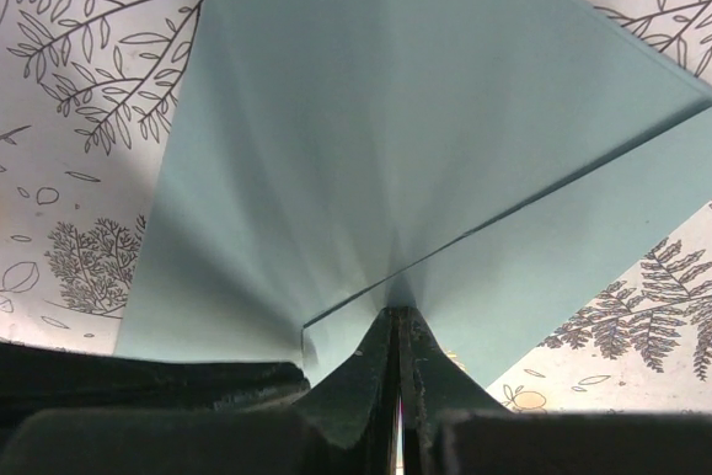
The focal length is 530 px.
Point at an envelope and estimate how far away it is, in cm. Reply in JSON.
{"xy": [426, 117], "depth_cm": 11.1}
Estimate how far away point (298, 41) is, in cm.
10.4
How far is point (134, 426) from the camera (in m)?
0.033
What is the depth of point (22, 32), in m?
0.111
